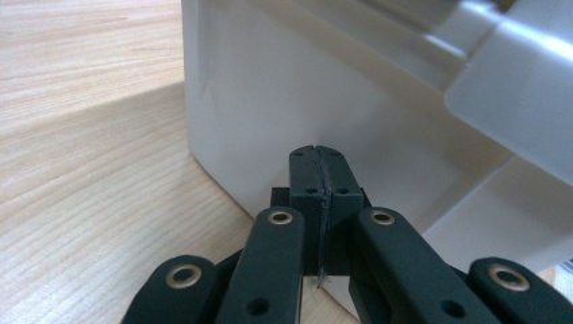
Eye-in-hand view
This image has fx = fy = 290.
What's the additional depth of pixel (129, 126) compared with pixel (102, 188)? 4cm
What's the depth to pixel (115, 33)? 27cm
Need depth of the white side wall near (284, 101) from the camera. 11cm
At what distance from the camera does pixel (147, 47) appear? 27cm
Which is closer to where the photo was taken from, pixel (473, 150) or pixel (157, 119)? Pixel (473, 150)
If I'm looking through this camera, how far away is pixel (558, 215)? 6cm
